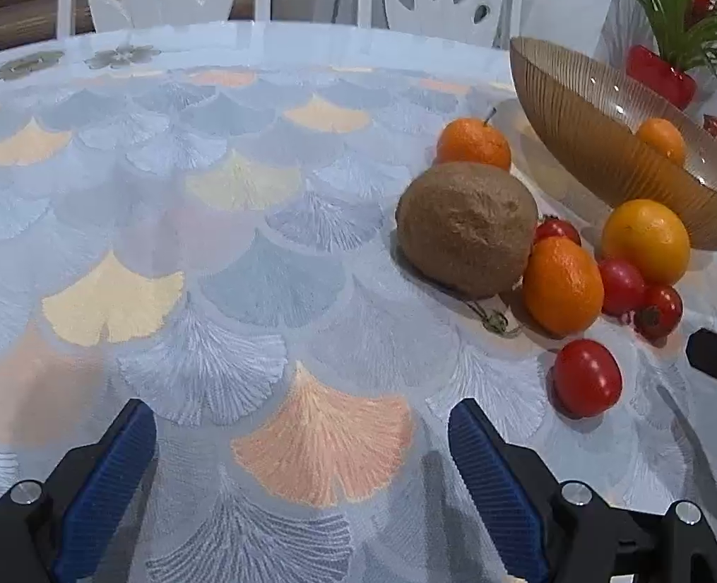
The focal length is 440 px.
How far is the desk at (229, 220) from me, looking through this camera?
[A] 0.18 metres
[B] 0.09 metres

A

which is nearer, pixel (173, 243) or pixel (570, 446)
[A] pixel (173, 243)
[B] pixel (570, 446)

B

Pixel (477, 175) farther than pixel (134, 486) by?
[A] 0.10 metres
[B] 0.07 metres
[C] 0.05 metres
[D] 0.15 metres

B

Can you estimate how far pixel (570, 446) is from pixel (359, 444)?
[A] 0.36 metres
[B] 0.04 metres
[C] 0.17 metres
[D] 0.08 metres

D

